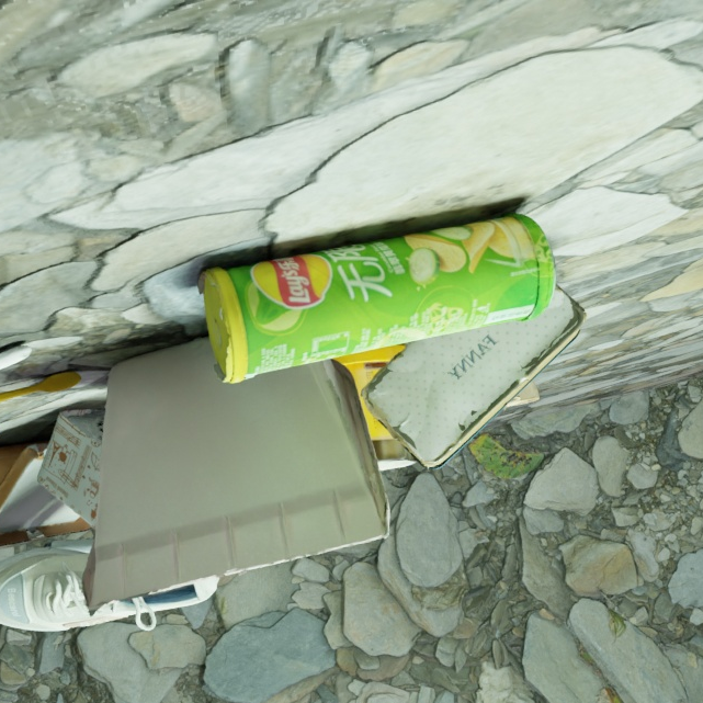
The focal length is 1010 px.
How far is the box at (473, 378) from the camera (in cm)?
77.6
